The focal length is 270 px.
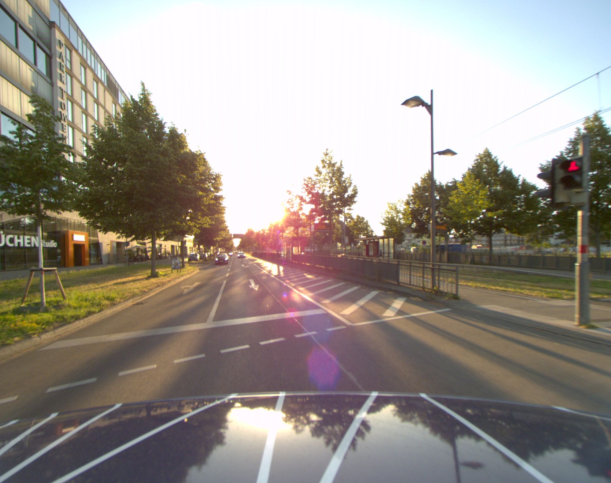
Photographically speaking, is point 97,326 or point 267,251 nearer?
point 97,326

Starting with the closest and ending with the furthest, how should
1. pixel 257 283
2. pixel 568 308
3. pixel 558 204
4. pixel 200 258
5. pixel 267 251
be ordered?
pixel 558 204
pixel 568 308
pixel 257 283
pixel 200 258
pixel 267 251

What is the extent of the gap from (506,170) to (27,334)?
40694 millimetres

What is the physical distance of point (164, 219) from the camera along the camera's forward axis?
14.7 metres

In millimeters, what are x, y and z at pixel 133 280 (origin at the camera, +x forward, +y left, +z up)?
(15402, 10339, -2320)

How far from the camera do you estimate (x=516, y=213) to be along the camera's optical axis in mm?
30548

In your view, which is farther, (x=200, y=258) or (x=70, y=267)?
(x=200, y=258)

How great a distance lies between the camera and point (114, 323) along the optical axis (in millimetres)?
6741

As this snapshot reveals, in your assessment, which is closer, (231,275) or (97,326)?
(97,326)

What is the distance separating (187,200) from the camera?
1631 centimetres

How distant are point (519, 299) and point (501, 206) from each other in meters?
26.5

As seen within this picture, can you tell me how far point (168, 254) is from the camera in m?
65.5

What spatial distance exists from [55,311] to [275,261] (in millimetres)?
31274

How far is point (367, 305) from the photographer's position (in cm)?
825

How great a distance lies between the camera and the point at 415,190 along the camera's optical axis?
1747 inches

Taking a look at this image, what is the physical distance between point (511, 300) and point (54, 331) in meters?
12.2

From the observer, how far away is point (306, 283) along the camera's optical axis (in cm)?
1407

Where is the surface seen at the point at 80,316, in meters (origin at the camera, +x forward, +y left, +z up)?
(6.27, 5.65, -1.88)

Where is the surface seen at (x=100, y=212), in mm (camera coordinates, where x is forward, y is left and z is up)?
(14386, 11482, 1614)

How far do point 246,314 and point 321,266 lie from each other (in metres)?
12.8

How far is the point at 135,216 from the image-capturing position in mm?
14548

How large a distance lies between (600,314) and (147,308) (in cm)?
1235

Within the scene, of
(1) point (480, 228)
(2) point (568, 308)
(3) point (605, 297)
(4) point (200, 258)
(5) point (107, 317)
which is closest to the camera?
(5) point (107, 317)
